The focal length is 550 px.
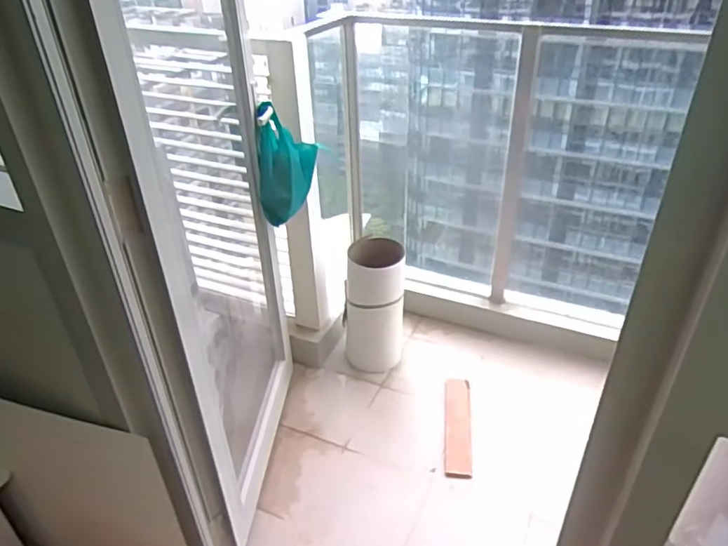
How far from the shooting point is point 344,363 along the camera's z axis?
2104 millimetres

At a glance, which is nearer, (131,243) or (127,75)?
(127,75)

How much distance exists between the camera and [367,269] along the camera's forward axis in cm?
185.4

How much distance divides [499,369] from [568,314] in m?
0.34

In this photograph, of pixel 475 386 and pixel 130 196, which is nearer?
pixel 130 196

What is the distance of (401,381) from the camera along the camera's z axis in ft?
6.50

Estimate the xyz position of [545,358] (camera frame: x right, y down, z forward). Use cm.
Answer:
(68.6, 32.5, 208.2)

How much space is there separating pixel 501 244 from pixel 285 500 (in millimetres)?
1206

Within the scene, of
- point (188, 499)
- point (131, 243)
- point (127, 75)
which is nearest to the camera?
point (127, 75)

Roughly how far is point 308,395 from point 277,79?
1066 mm

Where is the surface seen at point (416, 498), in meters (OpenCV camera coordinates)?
(0.153, 0.661, 1.613)

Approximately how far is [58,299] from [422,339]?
59.03 inches

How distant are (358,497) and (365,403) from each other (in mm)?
362

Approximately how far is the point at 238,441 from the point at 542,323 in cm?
121.4

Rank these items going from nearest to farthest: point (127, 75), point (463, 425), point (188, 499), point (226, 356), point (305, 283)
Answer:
point (127, 75) → point (188, 499) → point (226, 356) → point (463, 425) → point (305, 283)

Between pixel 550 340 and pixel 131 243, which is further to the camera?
pixel 550 340

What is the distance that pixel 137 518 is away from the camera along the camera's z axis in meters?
1.51

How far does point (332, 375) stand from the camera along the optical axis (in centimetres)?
204.9

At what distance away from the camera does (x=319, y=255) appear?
192.9 cm

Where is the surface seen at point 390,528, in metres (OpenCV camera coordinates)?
(0.074, 0.722, 1.557)

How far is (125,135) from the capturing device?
81.6 centimetres

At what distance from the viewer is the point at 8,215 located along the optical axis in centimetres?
83.8

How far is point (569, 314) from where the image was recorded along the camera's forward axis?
2.07 meters
